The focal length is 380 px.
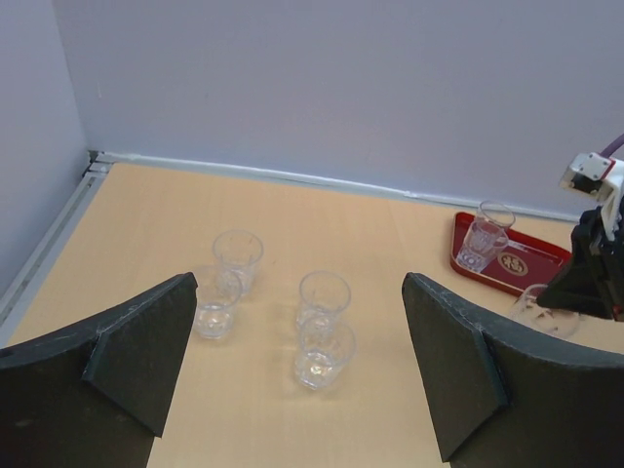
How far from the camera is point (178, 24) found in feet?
1.81

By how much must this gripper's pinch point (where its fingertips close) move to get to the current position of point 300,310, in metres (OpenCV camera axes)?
(-0.012, 0.077, 0.353)

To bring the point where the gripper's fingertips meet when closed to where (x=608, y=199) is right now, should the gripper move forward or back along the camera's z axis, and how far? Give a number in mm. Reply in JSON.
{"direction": "forward", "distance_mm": 189}

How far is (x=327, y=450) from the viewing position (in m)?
0.39

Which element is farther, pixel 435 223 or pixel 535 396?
pixel 435 223

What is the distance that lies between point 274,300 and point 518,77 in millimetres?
542

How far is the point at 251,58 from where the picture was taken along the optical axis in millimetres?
593

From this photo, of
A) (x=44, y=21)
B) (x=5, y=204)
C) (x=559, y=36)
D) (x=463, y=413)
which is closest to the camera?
(x=463, y=413)

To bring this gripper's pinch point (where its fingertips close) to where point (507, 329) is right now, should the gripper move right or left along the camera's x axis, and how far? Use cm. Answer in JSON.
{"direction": "right", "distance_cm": 5.1}

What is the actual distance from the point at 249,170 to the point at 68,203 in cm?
30.3

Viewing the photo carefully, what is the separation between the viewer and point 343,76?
61.8 cm

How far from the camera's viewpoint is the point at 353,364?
47.3cm

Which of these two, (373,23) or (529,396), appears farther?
(373,23)

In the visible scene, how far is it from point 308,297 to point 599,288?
0.33 m

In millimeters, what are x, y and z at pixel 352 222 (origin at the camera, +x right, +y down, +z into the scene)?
(66, -29, 669)

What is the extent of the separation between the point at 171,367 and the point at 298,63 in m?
0.57

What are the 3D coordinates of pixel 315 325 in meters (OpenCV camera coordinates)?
(0.001, 0.111, 0.496)

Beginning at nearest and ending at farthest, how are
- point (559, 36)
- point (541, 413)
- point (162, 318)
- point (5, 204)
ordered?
point (541, 413) < point (162, 318) < point (5, 204) < point (559, 36)

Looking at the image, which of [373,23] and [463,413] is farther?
[373,23]

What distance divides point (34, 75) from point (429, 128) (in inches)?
24.11

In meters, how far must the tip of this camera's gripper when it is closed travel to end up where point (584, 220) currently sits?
0.35

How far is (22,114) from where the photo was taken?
0.49m

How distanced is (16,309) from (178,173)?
321 mm

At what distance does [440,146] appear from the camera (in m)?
0.72

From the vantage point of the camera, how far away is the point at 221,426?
39.0cm

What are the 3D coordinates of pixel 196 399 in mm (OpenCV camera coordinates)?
(-126, 170, 404)

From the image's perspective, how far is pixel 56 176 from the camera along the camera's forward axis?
58.5 cm
